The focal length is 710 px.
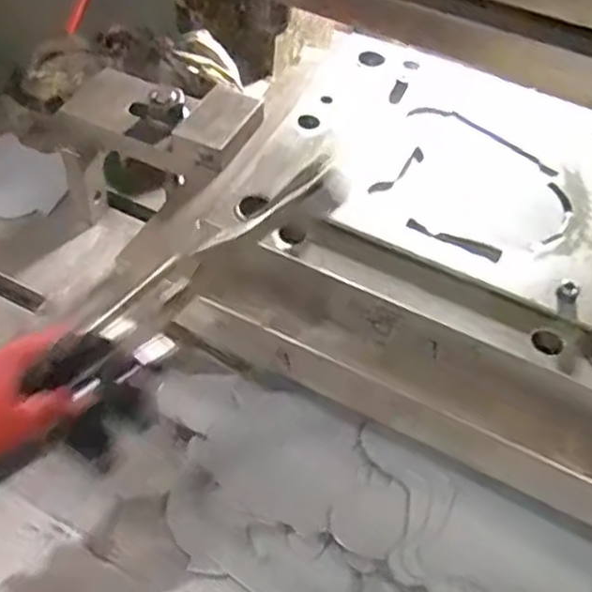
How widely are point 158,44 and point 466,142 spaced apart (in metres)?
0.459

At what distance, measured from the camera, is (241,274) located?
51.4 centimetres

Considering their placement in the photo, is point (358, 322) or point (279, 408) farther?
point (279, 408)

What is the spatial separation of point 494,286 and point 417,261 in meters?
0.055

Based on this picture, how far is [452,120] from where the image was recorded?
60.6 centimetres

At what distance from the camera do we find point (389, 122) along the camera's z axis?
597 millimetres

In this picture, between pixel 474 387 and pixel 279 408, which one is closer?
pixel 474 387

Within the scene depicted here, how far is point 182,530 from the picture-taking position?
0.546 m

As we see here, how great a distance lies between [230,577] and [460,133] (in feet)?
1.299

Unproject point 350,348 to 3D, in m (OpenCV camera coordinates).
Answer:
(0.038, 0.038, 0.515)

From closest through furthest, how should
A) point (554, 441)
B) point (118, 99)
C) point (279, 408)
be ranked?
1. point (554, 441)
2. point (279, 408)
3. point (118, 99)

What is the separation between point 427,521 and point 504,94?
36.6 centimetres

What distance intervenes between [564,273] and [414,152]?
0.499 ft

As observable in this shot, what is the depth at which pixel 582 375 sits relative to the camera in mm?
464

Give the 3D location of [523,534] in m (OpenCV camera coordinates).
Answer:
(0.162, 0.171, 0.525)

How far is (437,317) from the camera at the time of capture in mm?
492

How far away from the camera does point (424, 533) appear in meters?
0.515

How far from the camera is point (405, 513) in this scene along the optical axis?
52.2cm

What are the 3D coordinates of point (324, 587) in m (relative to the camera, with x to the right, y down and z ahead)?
(0.020, 0.216, 0.529)

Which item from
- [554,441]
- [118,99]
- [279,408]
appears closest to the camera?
[554,441]

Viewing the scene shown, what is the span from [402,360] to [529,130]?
23.7 cm

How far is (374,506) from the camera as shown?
527 mm
